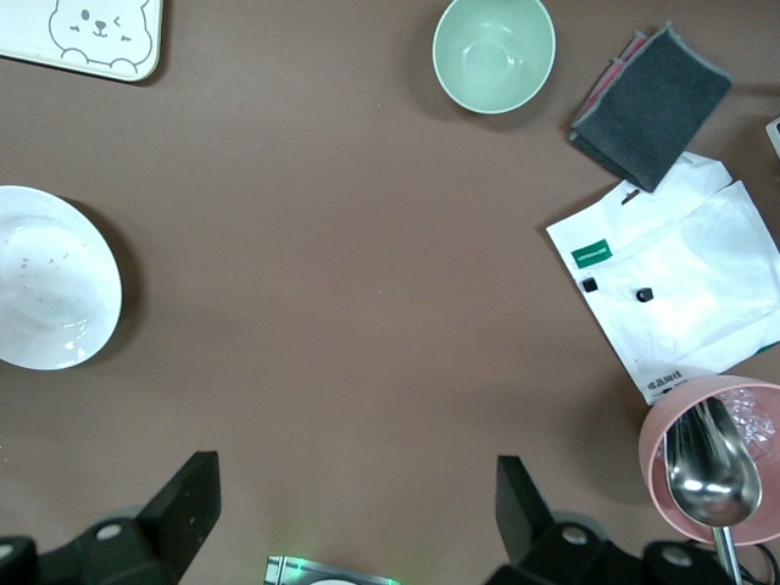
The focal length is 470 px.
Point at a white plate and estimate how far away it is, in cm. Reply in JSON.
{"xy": [61, 285], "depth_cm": 58.1}
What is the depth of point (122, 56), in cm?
52.1
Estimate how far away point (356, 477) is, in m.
0.63
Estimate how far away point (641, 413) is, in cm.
59.5
